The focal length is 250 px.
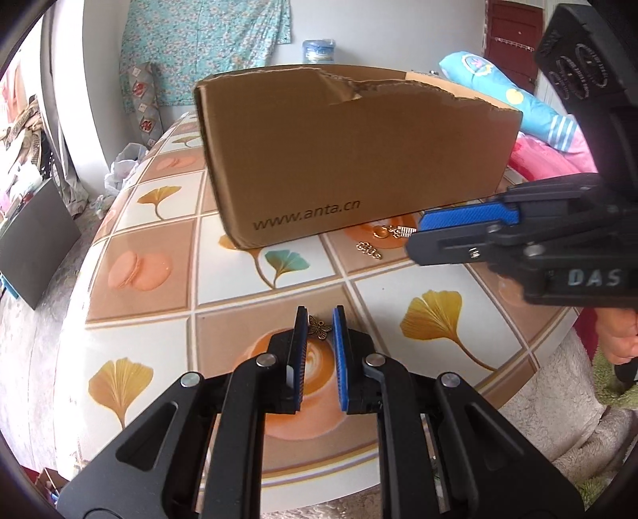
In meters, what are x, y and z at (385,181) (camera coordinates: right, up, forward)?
(0.047, 0.052, 0.169)

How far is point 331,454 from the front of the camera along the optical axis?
0.268 ft

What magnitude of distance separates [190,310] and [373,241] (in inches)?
5.36

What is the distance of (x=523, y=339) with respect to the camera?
0.116 metres

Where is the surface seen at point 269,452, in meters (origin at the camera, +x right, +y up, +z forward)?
(-0.023, -0.088, 0.081)

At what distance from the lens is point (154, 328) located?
11.9 centimetres

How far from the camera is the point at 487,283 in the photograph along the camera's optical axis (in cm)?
15.3

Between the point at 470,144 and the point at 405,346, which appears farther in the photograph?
the point at 470,144

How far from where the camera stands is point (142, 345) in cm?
10.9

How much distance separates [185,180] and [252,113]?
186 millimetres

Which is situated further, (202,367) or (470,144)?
(470,144)

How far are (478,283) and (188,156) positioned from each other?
1.221 feet

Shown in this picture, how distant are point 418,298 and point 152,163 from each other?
376 millimetres

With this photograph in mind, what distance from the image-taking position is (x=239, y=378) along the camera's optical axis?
6.7 cm

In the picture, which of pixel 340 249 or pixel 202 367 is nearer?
pixel 202 367

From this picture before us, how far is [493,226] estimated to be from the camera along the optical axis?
0.085 metres

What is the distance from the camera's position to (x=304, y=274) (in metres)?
0.157
